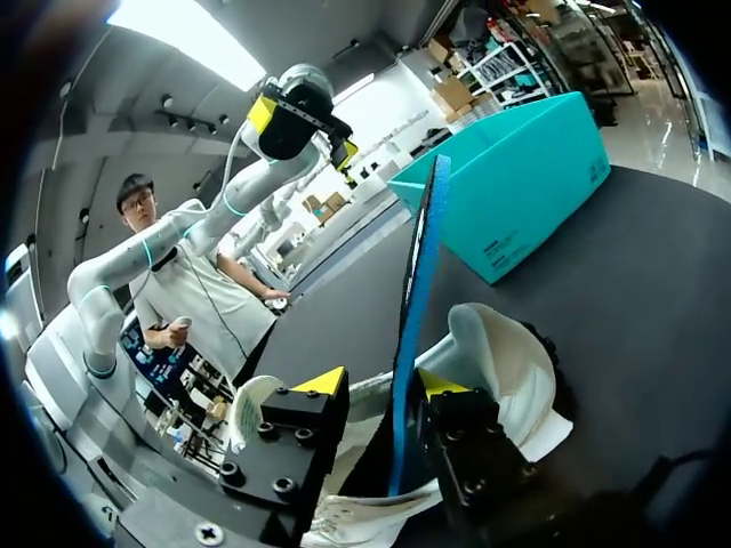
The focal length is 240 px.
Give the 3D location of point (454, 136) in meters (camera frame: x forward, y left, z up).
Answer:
(0.509, -0.183, 0.367)

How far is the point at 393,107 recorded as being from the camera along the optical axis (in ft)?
12.124

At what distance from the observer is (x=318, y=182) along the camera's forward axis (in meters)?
4.067

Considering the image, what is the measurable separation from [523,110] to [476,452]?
50.5 cm

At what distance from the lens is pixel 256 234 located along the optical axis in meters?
1.662

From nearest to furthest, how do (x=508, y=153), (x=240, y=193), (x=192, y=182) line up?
(x=508, y=153), (x=240, y=193), (x=192, y=182)

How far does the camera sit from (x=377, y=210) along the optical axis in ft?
4.020

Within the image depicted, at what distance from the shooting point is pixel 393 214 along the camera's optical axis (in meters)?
1.117

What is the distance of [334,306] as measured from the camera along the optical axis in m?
0.594

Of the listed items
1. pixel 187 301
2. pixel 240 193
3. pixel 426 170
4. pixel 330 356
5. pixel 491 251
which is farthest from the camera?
pixel 187 301

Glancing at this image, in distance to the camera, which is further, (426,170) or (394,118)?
(394,118)

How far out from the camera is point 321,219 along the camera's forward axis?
4.297 metres

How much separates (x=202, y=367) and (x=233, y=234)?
3059 mm

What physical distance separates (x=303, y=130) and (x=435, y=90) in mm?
2469

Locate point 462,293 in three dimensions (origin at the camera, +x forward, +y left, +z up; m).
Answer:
(0.304, -0.106, -0.017)

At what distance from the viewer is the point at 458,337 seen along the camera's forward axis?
119mm

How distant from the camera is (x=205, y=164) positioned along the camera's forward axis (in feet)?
11.075

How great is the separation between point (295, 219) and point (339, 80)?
9.768ft

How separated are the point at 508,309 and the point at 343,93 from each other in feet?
16.186

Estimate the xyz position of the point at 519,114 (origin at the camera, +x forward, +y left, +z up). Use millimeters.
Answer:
(325, -267, 324)

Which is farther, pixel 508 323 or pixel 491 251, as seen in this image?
pixel 491 251

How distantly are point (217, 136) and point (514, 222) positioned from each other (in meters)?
4.214

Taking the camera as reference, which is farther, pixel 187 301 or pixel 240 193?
pixel 187 301
